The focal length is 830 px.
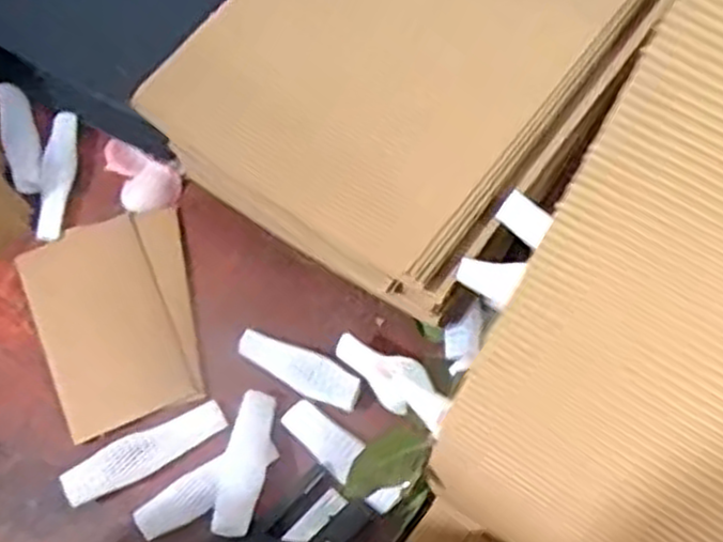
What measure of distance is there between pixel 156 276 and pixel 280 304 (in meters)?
0.084

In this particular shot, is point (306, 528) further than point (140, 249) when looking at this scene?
No

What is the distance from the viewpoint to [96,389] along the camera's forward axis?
53.8 centimetres

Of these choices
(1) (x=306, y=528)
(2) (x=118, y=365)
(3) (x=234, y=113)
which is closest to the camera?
(1) (x=306, y=528)

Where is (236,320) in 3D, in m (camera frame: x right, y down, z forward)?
(-0.082, 0.033, 0.556)

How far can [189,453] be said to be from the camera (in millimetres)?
516

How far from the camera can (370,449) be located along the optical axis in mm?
428

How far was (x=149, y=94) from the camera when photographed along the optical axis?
540mm

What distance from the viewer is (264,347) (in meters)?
0.528

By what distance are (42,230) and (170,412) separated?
0.154m

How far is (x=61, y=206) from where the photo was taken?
0.584 metres

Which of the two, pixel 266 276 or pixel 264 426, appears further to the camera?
pixel 266 276

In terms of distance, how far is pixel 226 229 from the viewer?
23.35 inches

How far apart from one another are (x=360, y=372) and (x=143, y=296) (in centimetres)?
16.3

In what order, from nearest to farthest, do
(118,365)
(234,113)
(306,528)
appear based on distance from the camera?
(306,528) < (118,365) < (234,113)

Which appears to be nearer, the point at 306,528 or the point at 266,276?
the point at 306,528

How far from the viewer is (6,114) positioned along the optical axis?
0.612m

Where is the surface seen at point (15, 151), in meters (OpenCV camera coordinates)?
(-0.235, -0.081, 0.594)

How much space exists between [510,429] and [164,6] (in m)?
0.673

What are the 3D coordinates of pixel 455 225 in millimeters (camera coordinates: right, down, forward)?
(54, -26, 476)

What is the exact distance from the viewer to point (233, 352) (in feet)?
1.765

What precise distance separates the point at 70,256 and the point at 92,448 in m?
0.135

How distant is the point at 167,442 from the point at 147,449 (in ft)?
0.041
